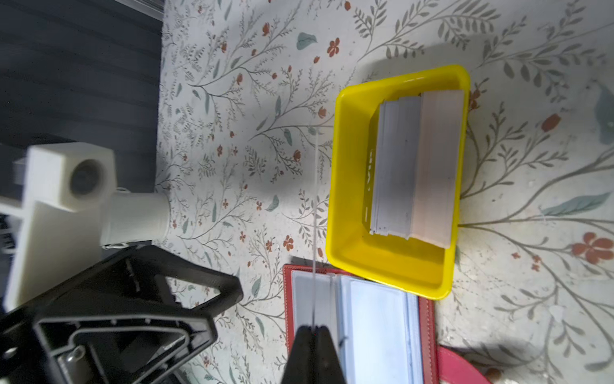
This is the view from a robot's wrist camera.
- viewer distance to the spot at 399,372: 20.7cm.
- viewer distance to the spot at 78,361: 12.7cm.
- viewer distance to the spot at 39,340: 12.3cm.
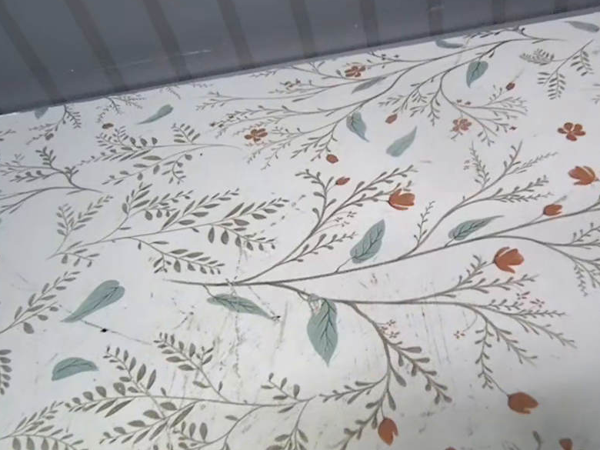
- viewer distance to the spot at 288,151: 35.8cm.
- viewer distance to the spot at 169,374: 26.0cm.
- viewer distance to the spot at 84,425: 25.4cm.
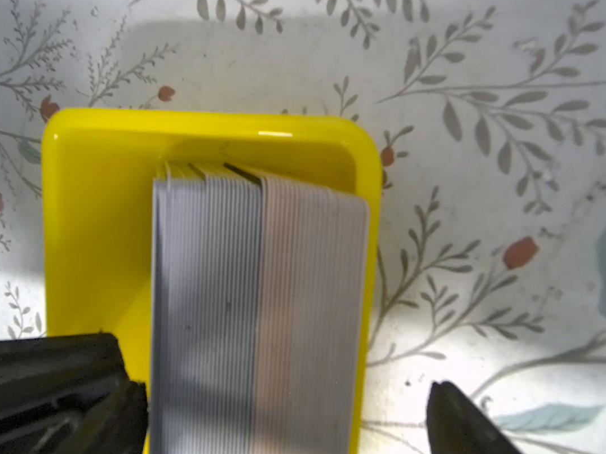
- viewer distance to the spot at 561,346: 11.3cm.
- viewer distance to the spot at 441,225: 11.6cm.
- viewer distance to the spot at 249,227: 8.5cm.
